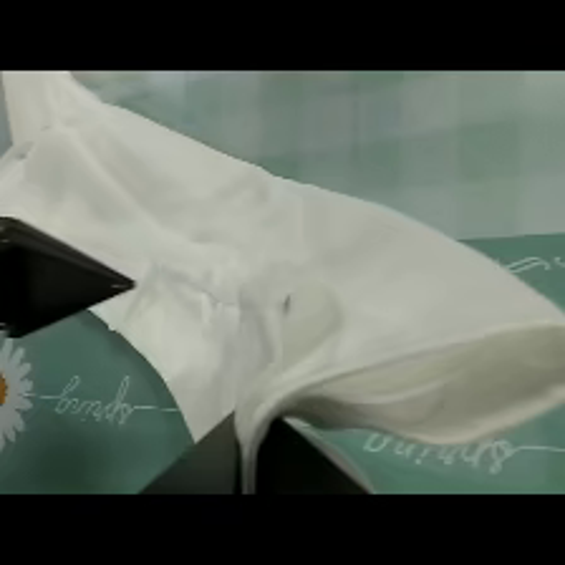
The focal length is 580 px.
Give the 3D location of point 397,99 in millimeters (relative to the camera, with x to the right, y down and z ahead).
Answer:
(109, -154, 415)

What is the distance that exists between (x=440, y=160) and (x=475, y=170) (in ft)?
0.082

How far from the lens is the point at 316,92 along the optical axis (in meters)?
0.446

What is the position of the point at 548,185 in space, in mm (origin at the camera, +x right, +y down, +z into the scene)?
(190, -81, 364)

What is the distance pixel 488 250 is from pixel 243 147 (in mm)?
211

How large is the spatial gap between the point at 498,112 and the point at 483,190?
5.2 centimetres

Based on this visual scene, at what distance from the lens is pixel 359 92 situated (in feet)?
1.407

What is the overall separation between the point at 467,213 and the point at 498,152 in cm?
4.2

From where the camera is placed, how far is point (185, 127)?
1.665 ft

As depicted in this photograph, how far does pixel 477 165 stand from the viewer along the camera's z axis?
1.266ft

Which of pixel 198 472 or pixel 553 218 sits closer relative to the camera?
pixel 198 472

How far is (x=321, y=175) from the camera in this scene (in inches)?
17.38

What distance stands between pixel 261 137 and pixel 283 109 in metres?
0.028

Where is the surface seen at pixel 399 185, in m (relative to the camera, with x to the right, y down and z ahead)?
(0.110, -0.091, 0.411)

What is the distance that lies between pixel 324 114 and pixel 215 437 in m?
0.342

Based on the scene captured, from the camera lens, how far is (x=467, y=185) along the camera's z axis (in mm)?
388

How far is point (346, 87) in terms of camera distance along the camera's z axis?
0.434m

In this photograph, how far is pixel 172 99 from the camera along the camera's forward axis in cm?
51.4

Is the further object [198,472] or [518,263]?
[518,263]

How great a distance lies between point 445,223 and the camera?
1.291 ft

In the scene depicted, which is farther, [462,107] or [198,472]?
[462,107]
